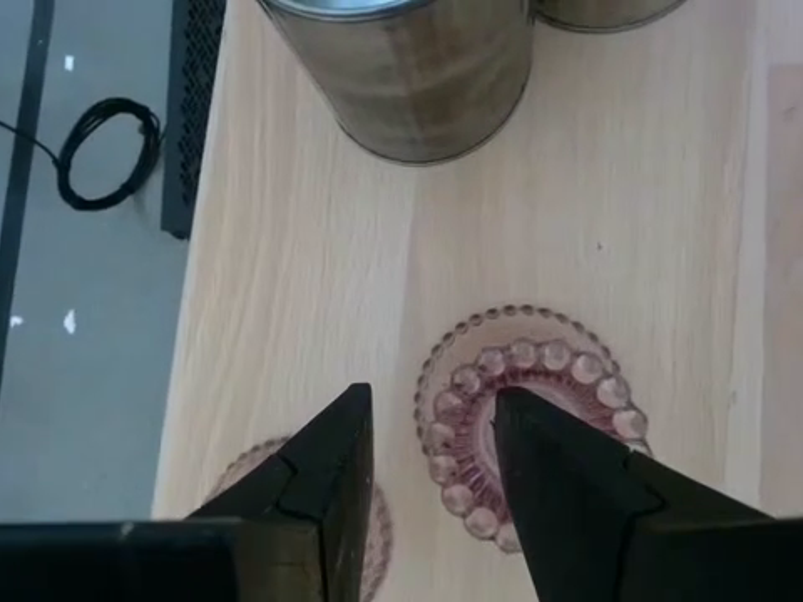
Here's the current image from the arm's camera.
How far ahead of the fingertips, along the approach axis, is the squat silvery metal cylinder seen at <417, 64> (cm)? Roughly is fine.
5 centimeters
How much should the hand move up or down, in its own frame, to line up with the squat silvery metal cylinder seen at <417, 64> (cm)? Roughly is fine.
7 centimeters up
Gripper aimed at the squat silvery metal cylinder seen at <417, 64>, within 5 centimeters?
nope
